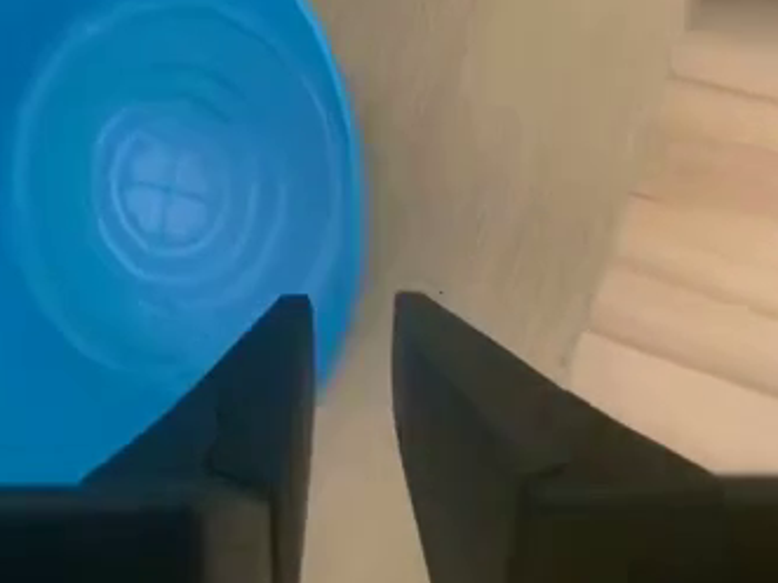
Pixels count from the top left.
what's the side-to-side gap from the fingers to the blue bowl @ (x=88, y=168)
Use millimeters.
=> left: 56
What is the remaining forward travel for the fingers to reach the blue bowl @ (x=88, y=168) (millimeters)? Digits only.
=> 72
